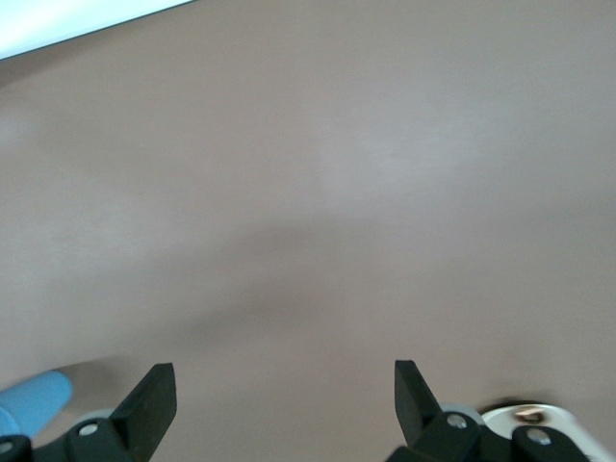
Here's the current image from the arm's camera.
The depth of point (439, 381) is 51 centimetres.
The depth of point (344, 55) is 47 centimetres.
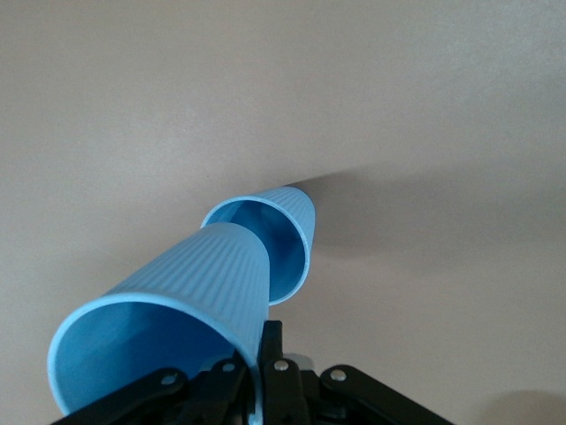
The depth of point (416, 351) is 35 centimetres.
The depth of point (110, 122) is 36 centimetres.
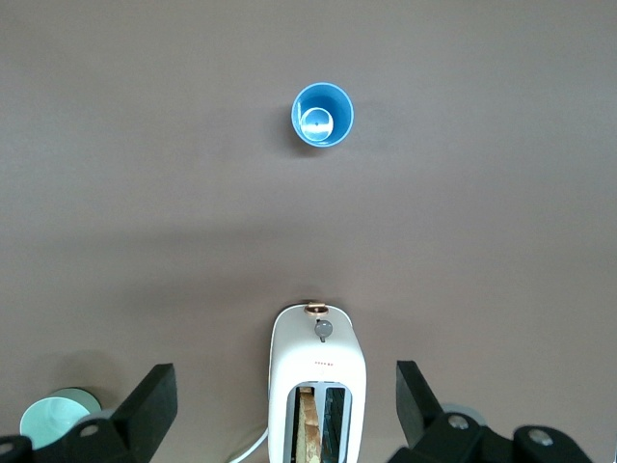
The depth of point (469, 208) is 63 centimetres.
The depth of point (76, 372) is 65 centimetres.
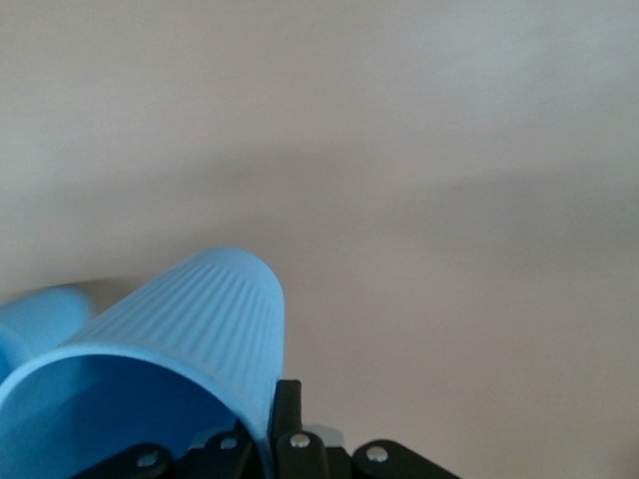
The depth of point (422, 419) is 45 centimetres.
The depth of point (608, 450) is 44 centimetres.
